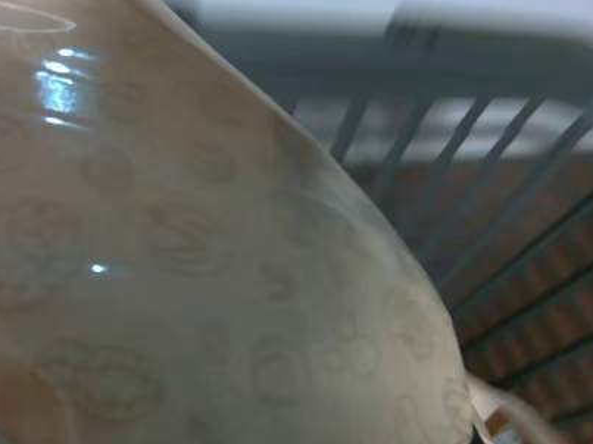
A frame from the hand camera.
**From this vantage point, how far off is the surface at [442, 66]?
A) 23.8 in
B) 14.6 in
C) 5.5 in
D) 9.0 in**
D

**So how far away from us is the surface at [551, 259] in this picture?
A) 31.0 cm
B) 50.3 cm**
A

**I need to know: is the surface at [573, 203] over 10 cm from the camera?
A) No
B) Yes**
B

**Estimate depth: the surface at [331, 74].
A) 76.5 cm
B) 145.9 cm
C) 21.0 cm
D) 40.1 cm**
C

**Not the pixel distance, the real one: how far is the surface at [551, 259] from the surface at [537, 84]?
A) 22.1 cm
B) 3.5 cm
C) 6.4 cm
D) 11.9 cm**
D

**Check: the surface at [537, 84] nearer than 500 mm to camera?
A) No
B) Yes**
B

